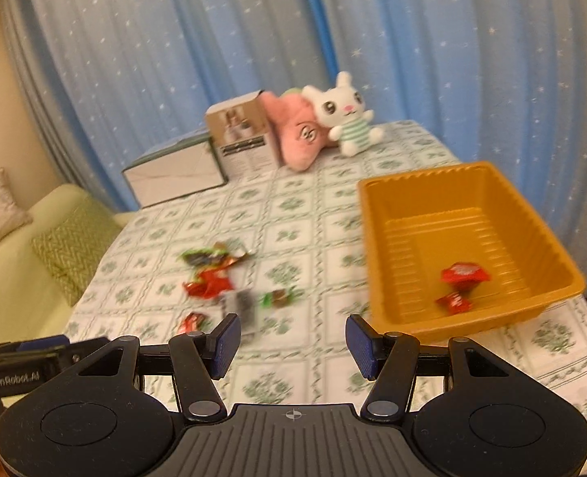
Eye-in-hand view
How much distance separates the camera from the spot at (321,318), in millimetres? 339 millimetres
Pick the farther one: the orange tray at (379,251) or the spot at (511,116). The spot at (511,116)
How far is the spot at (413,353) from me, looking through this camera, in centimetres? 8.0 centimetres
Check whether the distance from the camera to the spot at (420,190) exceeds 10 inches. Yes
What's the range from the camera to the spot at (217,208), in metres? 0.635 metres
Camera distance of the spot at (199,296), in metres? 0.419 metres
